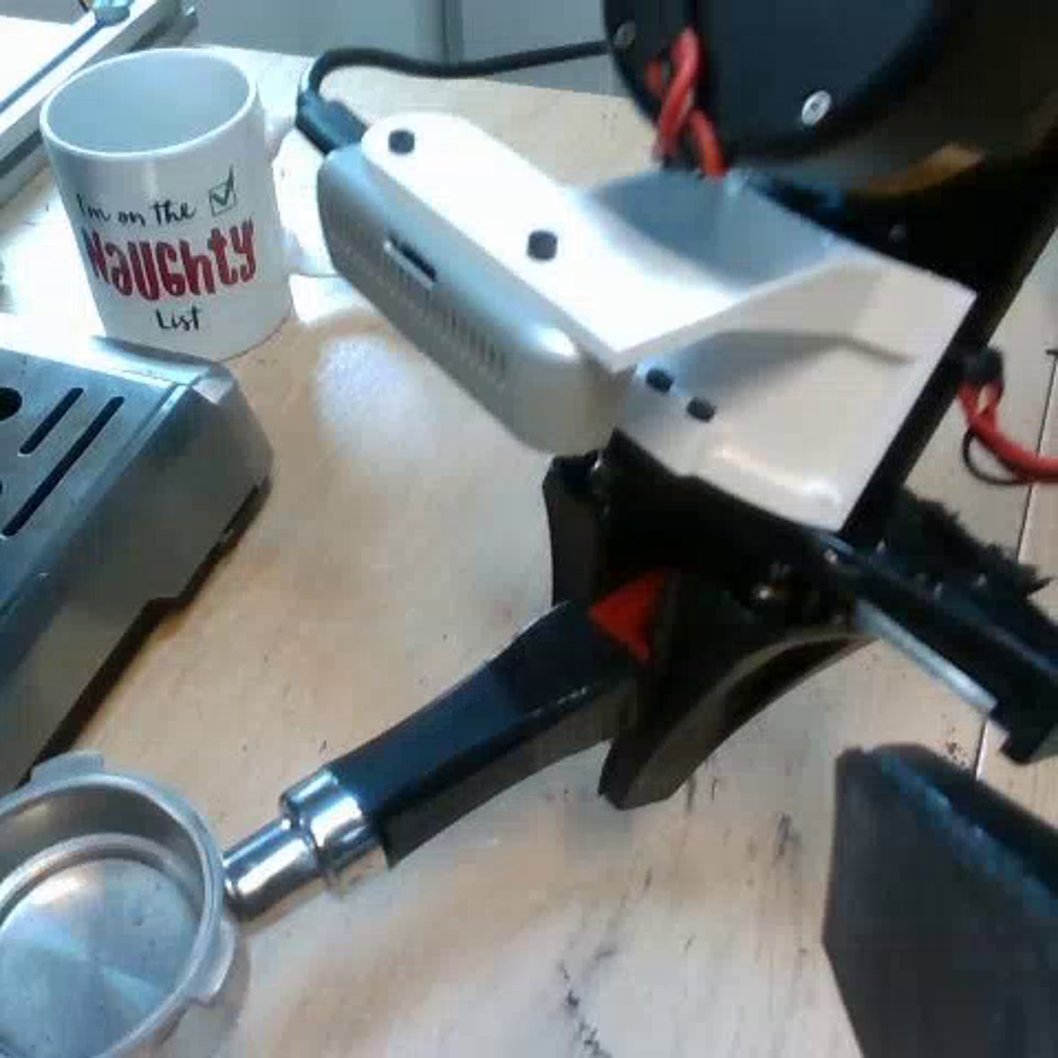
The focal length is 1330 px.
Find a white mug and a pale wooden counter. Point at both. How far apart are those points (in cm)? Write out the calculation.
White mug: at (179, 199), depth ≈ 48.3 cm
Pale wooden counter: at (441, 552), depth ≈ 45.6 cm
Gap across the image ≈ 15.8 cm
Depth gap = 48.3 − 45.6 = 2.7 cm
Straight-line distance = √(gap across the image² + depth gap²) = √(15.8² + 2.7²) = 16.0 cm
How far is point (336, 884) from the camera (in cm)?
27.4
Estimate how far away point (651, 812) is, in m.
0.378
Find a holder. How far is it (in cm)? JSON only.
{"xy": [100, 915], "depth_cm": 27.3}
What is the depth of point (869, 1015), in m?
0.114
